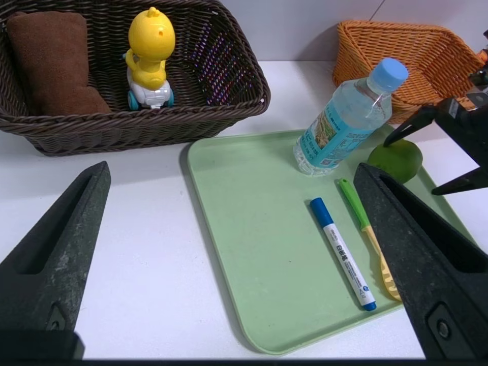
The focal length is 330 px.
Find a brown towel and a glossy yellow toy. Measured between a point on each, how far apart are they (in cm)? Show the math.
Brown towel: at (47, 33), depth ≈ 34.4 cm
Glossy yellow toy: at (151, 28), depth ≈ 35.0 cm
Gap across the image ≈ 11.0 cm
Depth gap = 35.0 - 34.4 = 0.6 cm
Straight-line distance = √(gap across the image² + depth gap²) = √(11.0² + 0.6²) = 11.0 cm
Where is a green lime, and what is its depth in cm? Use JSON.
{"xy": [397, 158], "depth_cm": 44.3}
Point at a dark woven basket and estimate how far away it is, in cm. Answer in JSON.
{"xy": [218, 83], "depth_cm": 46.1}
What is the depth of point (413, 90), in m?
0.64
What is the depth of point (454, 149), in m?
0.59
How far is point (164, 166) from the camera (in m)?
0.42
